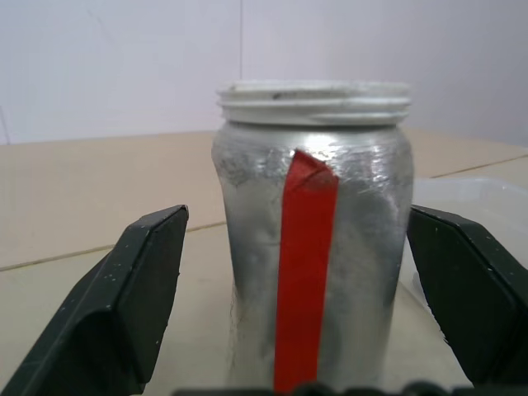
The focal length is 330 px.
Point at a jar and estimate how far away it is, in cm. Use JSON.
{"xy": [313, 248], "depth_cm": 6.3}
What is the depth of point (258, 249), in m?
0.067
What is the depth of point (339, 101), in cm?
5.9
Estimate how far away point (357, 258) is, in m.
0.066
